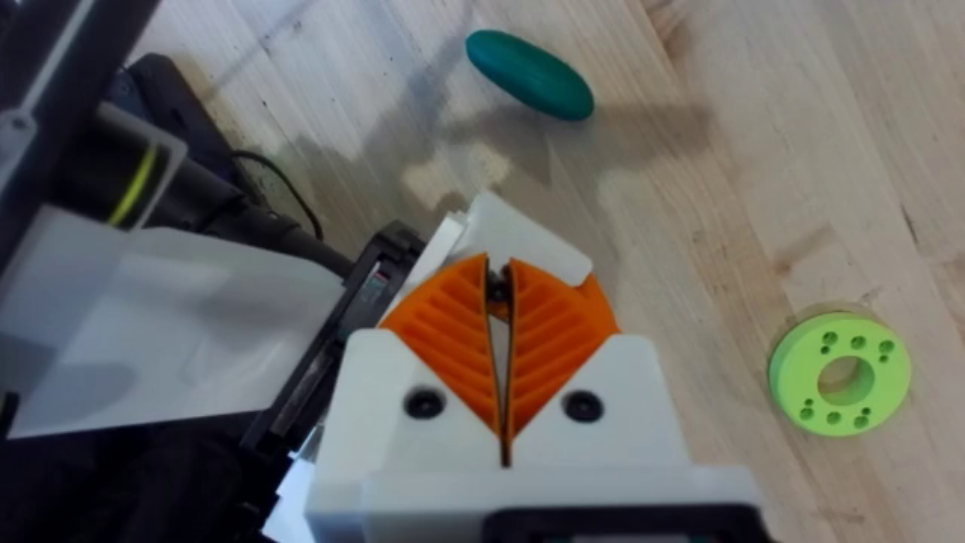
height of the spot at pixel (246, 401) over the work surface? Its height is 21.2 centimetres.
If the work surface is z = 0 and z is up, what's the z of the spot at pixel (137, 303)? Its height is 25.6 centimetres.
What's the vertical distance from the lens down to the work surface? The camera is at 38.4 centimetres.
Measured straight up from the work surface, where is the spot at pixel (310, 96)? Its height is 0.0 centimetres.
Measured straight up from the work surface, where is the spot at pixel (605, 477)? Its height is 31.3 centimetres.
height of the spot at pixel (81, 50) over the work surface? It's 29.2 centimetres up.
